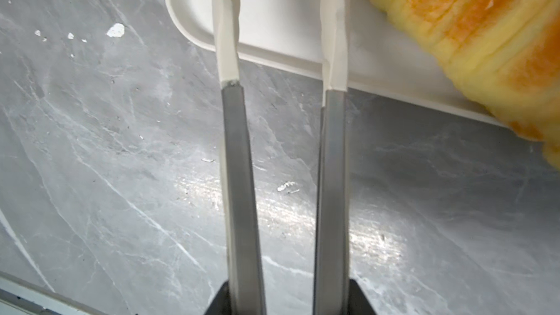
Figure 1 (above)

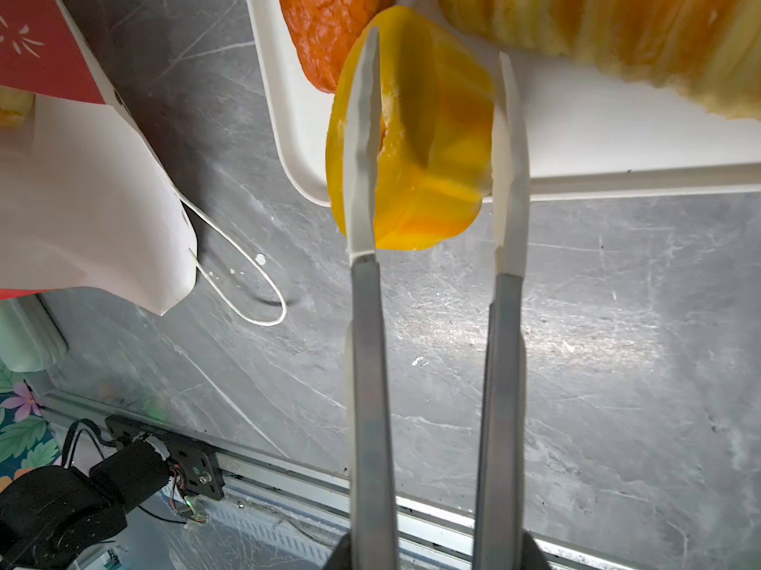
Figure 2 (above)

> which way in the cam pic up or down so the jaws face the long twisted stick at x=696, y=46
Up.
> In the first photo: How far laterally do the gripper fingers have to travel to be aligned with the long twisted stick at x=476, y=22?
Right 8.5 centimeters.
